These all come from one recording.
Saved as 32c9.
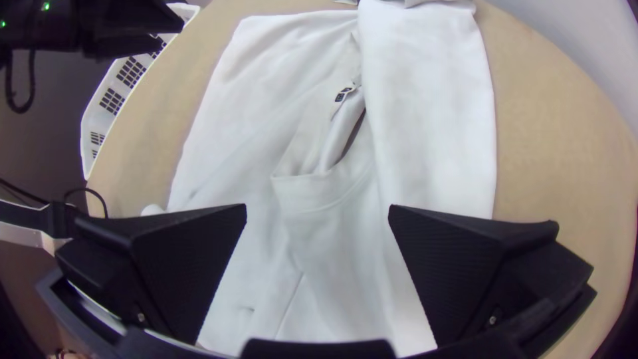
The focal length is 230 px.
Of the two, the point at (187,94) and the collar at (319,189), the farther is the point at (187,94).
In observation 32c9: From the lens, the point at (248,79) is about ten inches away.
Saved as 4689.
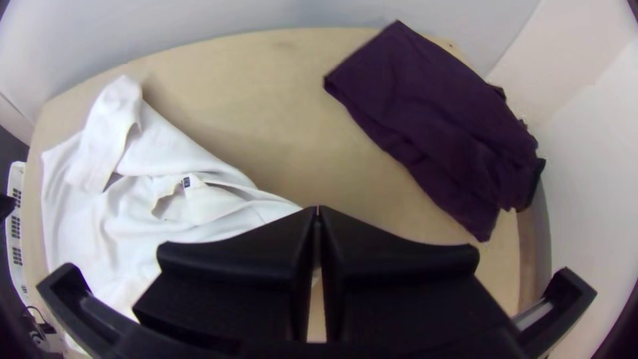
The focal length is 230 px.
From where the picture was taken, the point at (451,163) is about eight inches away.
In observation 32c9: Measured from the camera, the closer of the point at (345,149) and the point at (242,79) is the point at (345,149).
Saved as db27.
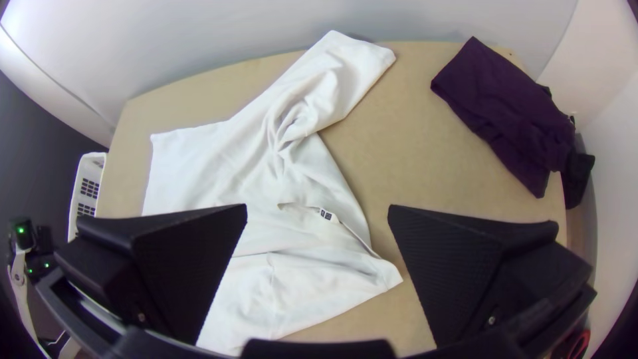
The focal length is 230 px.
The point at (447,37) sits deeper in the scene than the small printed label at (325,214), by five inches.
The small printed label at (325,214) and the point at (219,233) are nine inches apart.
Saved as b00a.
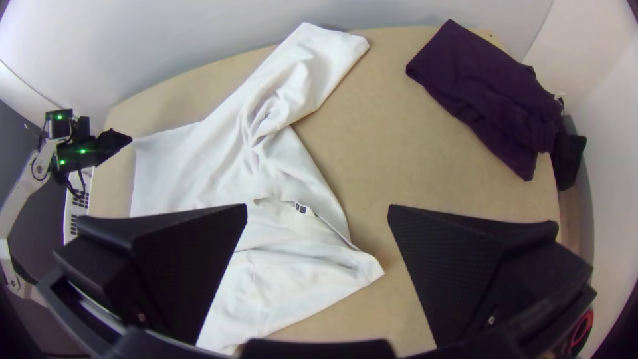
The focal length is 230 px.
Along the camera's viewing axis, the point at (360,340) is nine inches out.
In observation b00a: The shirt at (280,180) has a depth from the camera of thirteen inches.
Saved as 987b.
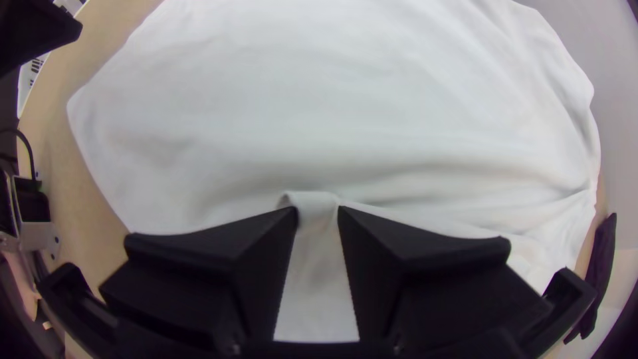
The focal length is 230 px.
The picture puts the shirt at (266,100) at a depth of six inches.
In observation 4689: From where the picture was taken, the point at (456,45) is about thirteen inches away.
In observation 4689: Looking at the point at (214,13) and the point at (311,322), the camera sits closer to the point at (311,322).
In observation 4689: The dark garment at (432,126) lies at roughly eight inches from the camera.
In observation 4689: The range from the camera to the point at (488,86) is nine inches.
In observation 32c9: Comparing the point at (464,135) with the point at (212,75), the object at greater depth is the point at (212,75).
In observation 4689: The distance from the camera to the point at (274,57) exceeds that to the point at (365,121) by two inches.
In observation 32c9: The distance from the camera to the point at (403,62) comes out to seven inches.
